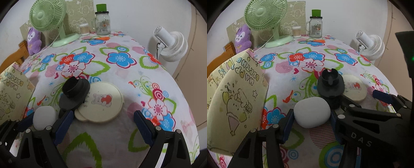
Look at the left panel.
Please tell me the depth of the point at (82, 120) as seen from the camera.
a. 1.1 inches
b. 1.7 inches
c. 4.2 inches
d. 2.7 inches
c.

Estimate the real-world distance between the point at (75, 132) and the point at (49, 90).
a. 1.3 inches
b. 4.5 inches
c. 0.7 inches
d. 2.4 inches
b.

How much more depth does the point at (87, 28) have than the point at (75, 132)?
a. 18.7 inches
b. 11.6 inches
b.

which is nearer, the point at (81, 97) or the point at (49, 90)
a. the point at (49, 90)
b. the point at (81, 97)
b.

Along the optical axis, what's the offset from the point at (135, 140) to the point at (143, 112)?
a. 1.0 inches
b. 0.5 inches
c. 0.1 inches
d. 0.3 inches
a.

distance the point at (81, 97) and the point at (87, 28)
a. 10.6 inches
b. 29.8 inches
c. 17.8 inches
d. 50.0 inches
c.

